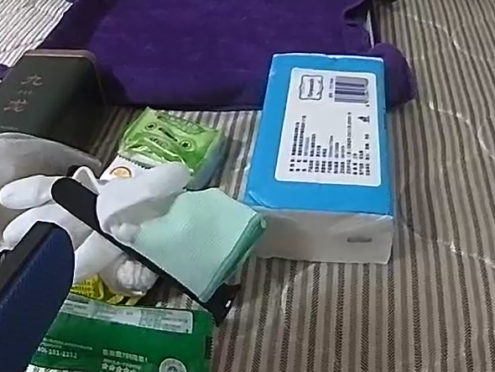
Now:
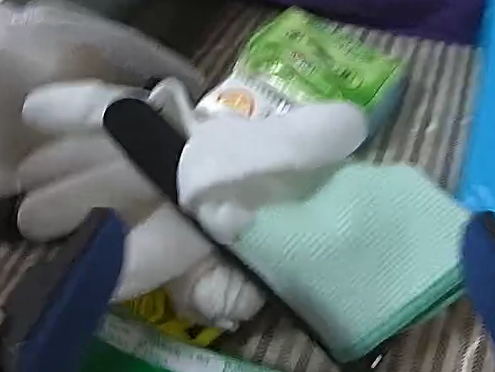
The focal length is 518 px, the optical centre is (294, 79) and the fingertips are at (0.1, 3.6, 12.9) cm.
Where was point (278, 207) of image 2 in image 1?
[151, 221]
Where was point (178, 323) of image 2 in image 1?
[114, 297]
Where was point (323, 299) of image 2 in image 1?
[179, 267]
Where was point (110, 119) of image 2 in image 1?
[54, 193]
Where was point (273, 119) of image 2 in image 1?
[140, 177]
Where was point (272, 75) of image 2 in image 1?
[140, 154]
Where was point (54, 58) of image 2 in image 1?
[12, 165]
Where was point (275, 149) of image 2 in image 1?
[142, 192]
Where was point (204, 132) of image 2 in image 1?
[105, 190]
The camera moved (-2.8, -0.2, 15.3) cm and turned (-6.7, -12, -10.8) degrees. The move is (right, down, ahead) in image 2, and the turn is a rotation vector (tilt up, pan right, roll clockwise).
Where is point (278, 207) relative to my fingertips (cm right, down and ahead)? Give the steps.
Match in image 1: (151, 221)
Lens distortion: too large to triangulate
Depth ≈ 15.5 cm
Right of the camera = (x - centre x) * depth / focal length = (278 - 294) * 15.5 / 518 = -0.5 cm
Down from the camera = (y - centre y) * depth / focal length = (207 - 79) * 15.5 / 518 = 3.8 cm
From the fingertips = (right, down, depth) - fingertips = (-0.5, 3.8, 15.5) - (0.1, 3.6, 12.9) = (-0.6, 0.2, 2.6) cm
Between the fingers? no
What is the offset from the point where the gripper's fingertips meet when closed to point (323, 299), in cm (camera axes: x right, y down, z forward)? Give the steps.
Match in image 1: (179, 267)
Lens distortion: large, but it mostly cancels out here
Without the rotation = (179, 267) rotated by (6.7, 12, 10.8) degrees = (265, 184)
Disparity in y = 184 - 299 = -115 px
Pixels from centre = 184 - 79 = 105 px
Depth = (focal length * move down - pixels from centre * move ahead) / disparity = (518 * (-0.2) - 105 * 15.3) / (-115) = (-103.6 - 1606.5) / (-115) = -1710.1 / (-115) = 14.9 cm
Right of the camera ≈ 0.9 cm
Down from the camera ≈ 6.8 cm
From the fingertips = (right, down, depth) - fingertips = (0.9, 6.8, 14.9) - (0.1, 3.6, 12.9) = (0.8, 3.2, 2.0) cm
Between the fingers? no
